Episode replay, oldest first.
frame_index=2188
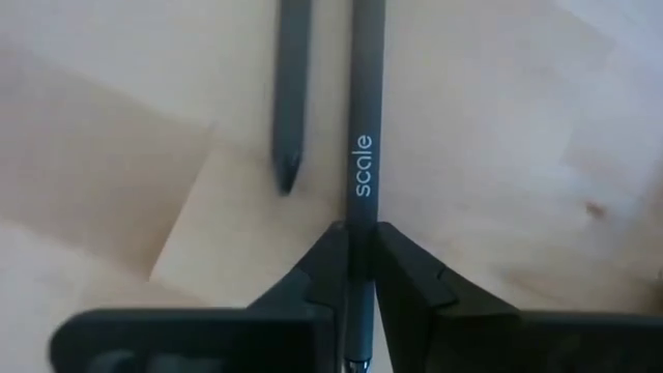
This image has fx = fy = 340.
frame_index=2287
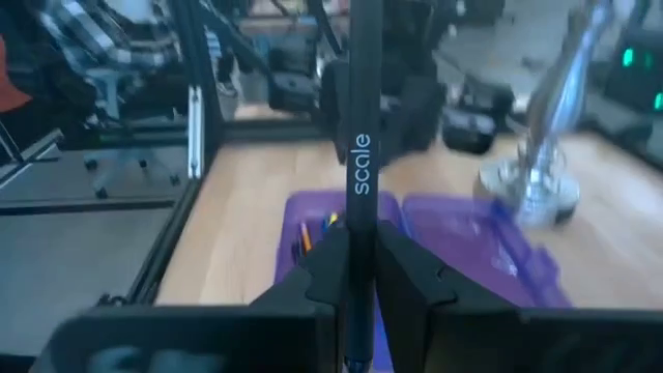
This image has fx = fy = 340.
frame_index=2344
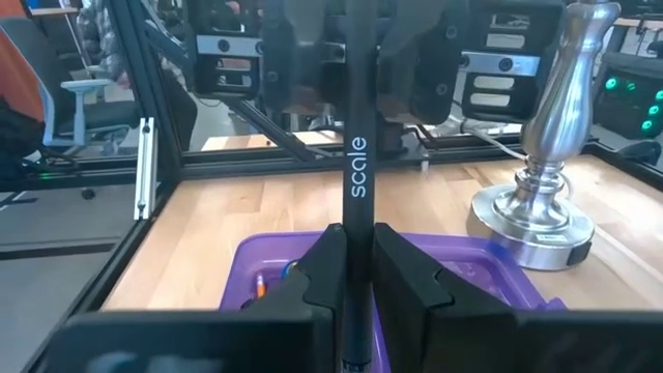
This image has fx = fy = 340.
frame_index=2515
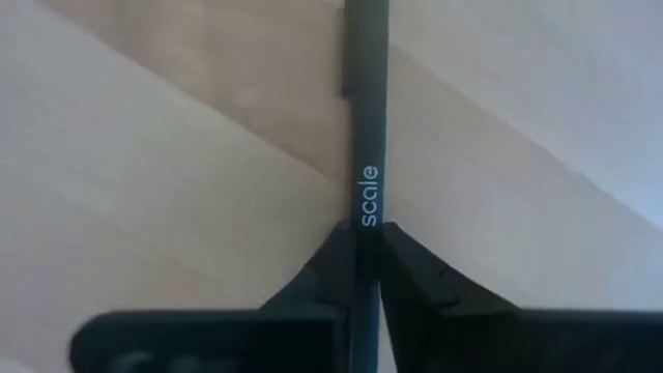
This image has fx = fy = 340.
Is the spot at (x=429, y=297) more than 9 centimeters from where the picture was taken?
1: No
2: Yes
1: No

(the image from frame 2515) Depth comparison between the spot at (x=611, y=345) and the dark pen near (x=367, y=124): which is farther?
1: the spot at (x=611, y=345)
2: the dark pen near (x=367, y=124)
2: the dark pen near (x=367, y=124)

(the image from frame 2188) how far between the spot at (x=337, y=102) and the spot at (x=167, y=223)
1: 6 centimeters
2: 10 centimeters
1: 6 centimeters

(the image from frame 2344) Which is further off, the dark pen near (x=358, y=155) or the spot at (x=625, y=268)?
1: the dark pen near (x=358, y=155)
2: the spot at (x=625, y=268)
2: the spot at (x=625, y=268)

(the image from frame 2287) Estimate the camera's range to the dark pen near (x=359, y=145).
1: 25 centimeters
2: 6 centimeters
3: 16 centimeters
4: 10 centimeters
4: 10 centimeters

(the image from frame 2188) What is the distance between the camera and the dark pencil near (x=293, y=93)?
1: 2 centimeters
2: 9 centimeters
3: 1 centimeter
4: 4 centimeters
2: 9 centimeters

